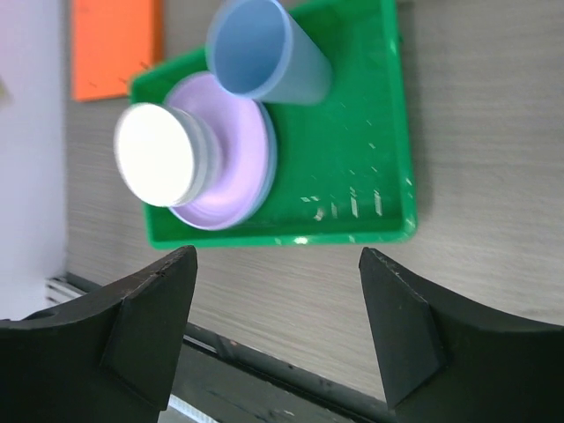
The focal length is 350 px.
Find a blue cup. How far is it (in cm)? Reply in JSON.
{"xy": [263, 54], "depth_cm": 35.8}
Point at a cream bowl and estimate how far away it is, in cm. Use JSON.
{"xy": [158, 155], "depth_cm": 39.0}
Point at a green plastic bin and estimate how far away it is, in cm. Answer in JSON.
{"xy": [352, 150], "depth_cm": 39.0}
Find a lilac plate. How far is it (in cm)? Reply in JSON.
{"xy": [233, 155], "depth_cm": 44.8}
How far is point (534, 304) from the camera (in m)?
0.318
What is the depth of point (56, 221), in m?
0.769
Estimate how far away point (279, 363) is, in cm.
48.6
